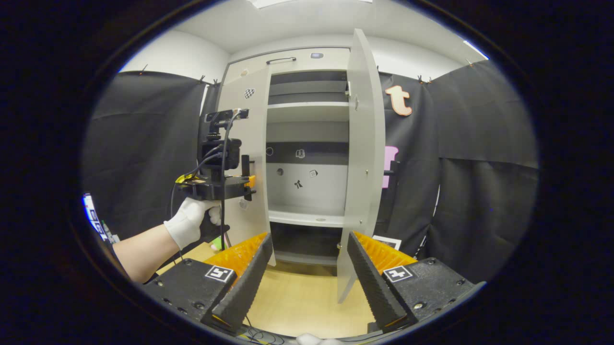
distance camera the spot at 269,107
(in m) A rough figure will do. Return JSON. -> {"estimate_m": 0.46}
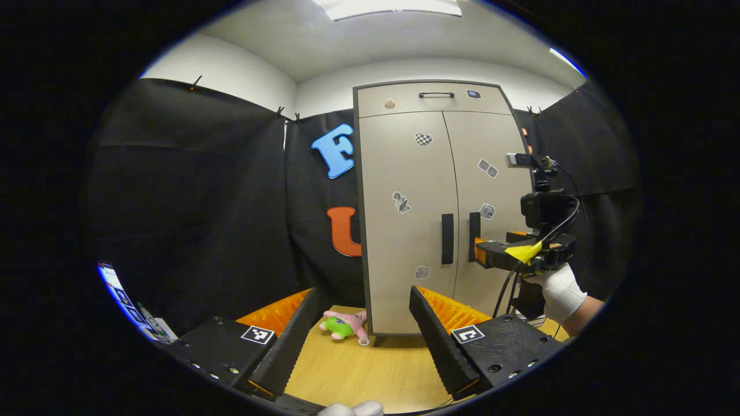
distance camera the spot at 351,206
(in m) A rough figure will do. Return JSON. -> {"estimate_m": 1.05}
